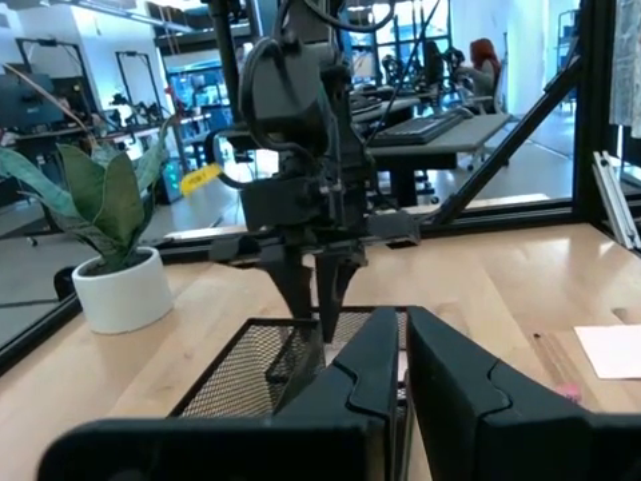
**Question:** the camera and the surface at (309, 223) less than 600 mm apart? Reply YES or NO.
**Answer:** YES.

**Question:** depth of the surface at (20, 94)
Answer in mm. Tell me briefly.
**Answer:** 4441 mm from the camera.

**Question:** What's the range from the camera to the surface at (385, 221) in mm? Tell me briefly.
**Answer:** About 332 mm.

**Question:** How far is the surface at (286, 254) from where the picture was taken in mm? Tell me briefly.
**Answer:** Maybe 352 mm.

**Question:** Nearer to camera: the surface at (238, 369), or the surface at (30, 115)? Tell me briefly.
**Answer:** The surface at (238, 369), it seems.

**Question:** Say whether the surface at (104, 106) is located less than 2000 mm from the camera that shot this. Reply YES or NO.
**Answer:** NO.

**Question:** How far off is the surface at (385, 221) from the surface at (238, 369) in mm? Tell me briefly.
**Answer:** They're about 198 mm apart.

